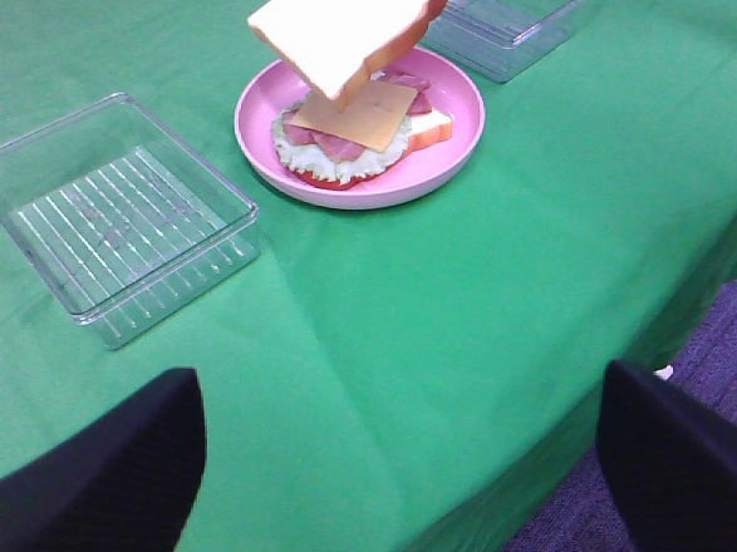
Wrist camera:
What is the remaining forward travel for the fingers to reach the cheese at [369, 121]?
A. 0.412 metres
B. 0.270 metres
A
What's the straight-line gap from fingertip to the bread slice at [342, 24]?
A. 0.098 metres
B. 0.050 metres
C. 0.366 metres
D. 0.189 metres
C
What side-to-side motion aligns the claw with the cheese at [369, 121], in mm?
18 millimetres left
